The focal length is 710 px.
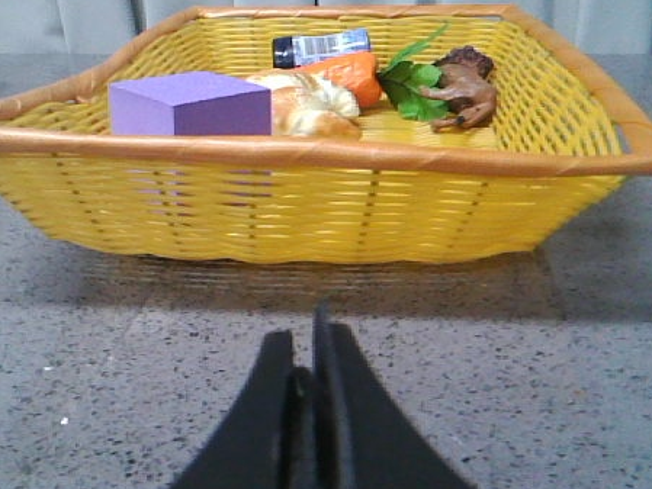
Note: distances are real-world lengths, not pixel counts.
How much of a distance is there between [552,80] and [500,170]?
7.23 inches

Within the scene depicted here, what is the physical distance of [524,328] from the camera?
0.296 m

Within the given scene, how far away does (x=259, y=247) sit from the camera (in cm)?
29.6

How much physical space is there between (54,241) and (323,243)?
0.526ft

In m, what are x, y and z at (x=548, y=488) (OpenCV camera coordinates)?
(0.066, 0.072, 0.224)

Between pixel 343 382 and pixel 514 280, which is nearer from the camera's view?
pixel 343 382

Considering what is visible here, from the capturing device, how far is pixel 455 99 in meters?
0.488

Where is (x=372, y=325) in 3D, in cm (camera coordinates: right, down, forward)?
(1.9, 3.3, 29.8)

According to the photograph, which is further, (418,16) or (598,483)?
(418,16)

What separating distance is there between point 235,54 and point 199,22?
4.0 centimetres

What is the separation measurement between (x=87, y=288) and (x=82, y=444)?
10.2cm

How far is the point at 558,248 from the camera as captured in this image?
35.6 centimetres

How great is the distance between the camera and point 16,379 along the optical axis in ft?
0.888

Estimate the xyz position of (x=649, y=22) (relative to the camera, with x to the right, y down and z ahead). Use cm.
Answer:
(31.8, -21.9, 70.7)

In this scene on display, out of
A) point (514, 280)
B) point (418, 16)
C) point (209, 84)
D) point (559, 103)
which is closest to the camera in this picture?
point (514, 280)

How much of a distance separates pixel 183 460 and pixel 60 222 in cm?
12.2

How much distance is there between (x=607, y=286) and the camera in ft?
1.064

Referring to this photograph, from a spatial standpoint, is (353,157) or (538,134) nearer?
(353,157)

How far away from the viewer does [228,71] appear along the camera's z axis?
602 mm

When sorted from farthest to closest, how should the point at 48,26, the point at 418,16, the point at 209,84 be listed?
1. the point at 48,26
2. the point at 418,16
3. the point at 209,84

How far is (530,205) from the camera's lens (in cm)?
27.3

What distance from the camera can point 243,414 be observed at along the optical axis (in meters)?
0.087

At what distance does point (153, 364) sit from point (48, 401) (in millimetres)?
39
